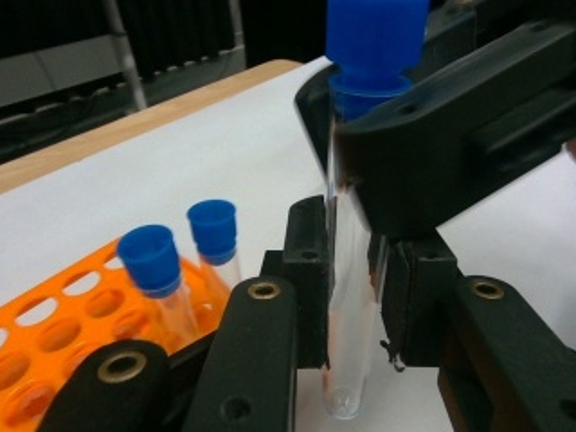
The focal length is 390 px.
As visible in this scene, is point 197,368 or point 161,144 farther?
point 161,144

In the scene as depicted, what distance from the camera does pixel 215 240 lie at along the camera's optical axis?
13.5 cm

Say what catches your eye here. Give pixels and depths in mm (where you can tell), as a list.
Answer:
- orange rack (15, 359): 176 mm
- blue cap (373, 45)

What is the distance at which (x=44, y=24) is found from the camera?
5.600ft

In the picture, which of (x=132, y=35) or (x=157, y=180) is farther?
(x=132, y=35)

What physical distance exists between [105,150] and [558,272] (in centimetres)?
41.9

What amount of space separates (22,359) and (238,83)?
500 millimetres

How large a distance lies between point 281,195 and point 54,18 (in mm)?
1890

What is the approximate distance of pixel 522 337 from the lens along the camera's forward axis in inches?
2.26

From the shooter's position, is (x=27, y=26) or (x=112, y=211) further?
(x=27, y=26)

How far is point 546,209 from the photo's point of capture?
1.012 ft

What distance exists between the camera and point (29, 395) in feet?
0.538

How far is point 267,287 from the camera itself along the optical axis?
7.3 cm

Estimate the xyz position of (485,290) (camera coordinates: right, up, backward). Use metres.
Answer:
(0.037, -0.014, -0.070)

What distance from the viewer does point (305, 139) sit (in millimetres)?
414

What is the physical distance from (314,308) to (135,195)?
304 millimetres

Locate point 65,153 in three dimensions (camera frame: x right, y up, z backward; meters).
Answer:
(-0.247, 0.069, -0.452)

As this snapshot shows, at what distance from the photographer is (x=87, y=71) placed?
1.658 metres
